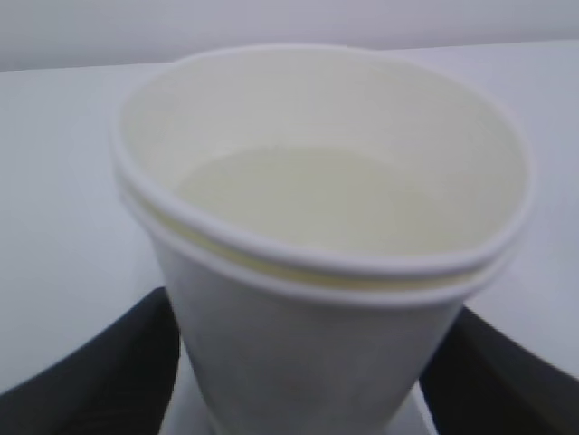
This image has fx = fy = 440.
Prompt: Estimate how far point <460, 379> lies from point <309, 37> in the physical scene.
a: 61.6 inches
b: 29.0 inches
c: 13.7 inches
d: 6.5 inches
Response: c: 13.7 inches

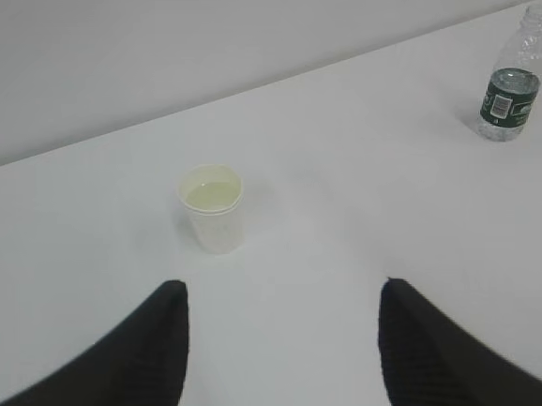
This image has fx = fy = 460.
Prompt: Estimate how far point <287, 81> lies from point <301, 121> in the physical scene.
a: 4.6 inches
b: 7.3 inches
Response: a: 4.6 inches

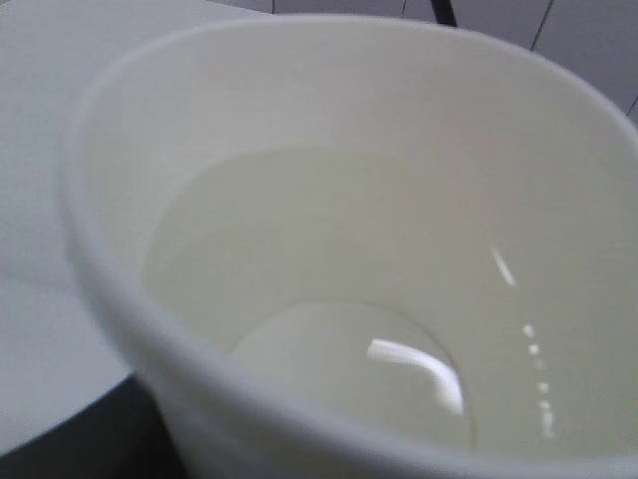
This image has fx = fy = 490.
Prompt: Estimate how far point <167, 29> lies from point <51, 240> in the physical scene.
a: 21.0 inches
b: 10.0 inches
c: 14.5 inches
Response: c: 14.5 inches

